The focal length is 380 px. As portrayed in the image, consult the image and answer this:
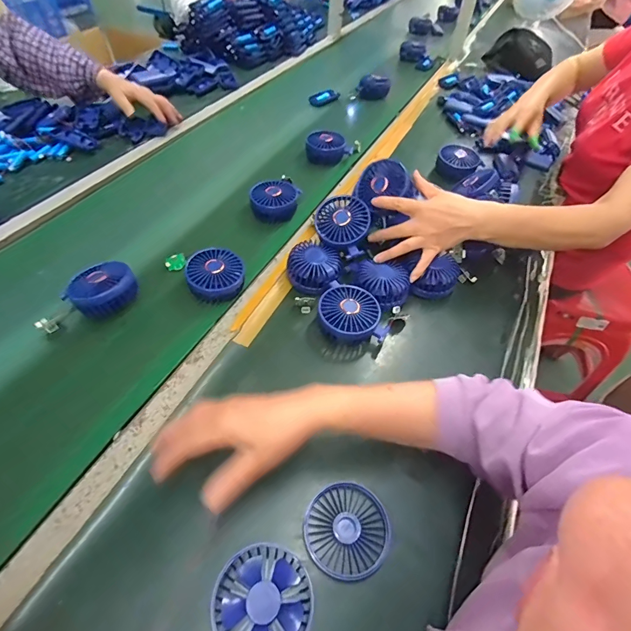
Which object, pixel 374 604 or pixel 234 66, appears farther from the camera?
pixel 234 66

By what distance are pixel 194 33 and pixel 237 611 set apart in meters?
1.329

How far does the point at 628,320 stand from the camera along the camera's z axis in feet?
3.057

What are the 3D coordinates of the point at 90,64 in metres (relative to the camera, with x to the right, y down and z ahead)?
(-0.484, -0.540, 0.818)

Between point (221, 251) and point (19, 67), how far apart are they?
0.665 meters

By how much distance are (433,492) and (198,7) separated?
4.204ft

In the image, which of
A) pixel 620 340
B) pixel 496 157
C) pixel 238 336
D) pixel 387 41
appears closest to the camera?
pixel 238 336

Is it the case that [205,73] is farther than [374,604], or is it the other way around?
[205,73]

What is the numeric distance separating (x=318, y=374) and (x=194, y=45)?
109.2 cm

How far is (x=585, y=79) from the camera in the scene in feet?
2.736

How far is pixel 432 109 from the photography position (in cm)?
100.4

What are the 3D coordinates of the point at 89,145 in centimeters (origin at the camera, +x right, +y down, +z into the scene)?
(-47.3, -35.5, 79.4)

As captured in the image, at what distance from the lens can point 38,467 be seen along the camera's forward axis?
48.4 cm

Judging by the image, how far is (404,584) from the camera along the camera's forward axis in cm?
36.9

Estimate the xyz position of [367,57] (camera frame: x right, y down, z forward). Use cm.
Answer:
(18.1, -89.8, 132.1)

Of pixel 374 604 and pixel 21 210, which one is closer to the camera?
pixel 374 604

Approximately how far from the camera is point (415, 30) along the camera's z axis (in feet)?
4.473

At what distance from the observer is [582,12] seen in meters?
1.609

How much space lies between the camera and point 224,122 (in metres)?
0.955

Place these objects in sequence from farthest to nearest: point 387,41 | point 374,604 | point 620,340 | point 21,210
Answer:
point 387,41, point 620,340, point 21,210, point 374,604

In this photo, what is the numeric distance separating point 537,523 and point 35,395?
0.606 metres

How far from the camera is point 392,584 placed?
369mm

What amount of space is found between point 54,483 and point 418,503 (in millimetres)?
456
